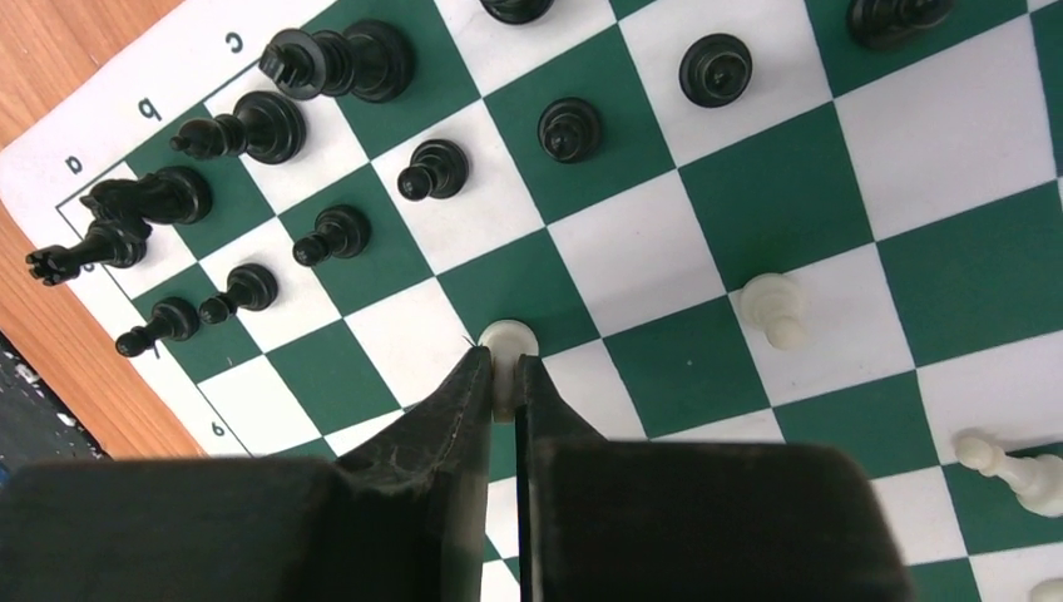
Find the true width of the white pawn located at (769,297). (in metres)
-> 0.019 m
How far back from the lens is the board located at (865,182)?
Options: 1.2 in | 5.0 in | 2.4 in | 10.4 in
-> 5.0 in
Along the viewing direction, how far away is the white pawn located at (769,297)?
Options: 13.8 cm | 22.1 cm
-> 13.8 cm
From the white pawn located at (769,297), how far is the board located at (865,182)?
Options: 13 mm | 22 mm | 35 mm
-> 35 mm
